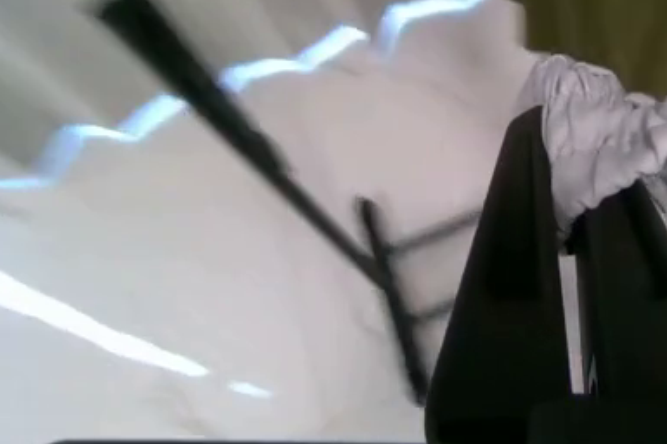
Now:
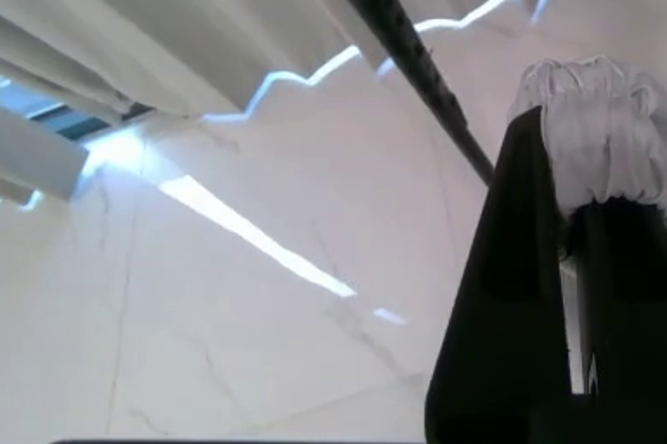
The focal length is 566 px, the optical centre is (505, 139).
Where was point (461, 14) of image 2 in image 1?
[298, 54]
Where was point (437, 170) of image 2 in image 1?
[275, 222]
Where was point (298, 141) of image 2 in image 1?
[107, 203]
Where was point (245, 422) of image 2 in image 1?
out of view
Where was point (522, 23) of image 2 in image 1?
[364, 60]
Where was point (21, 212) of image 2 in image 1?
out of view
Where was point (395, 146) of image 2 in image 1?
[226, 199]
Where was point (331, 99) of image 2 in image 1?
[149, 156]
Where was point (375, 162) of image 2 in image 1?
[202, 219]
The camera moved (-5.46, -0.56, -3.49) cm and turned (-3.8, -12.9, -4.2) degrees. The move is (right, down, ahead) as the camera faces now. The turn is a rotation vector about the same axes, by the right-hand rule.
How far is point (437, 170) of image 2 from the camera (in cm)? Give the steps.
Match in image 1: (275, 222)
Lens distortion: small
Corrected for the turn = (275, 222) rotated by (3.8, 12.9, 4.2) degrees = (410, 169)
Disparity in x = 410 - 437 = -27 px
Pixels from centre = 410 - 505 = -95 px
Depth = (focal length × move right - pixels from centre × move ahead) / disparity = (566 × (-5.46) - (-95) × (-3.49)) / (-27) = (-3090.36 - 331.55) / (-27) = -3421.91 / (-27) = 126.7 cm
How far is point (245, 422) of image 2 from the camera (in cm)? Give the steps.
Match in image 1: out of view, so can't triangulate
Depth ≈ 108.7 cm
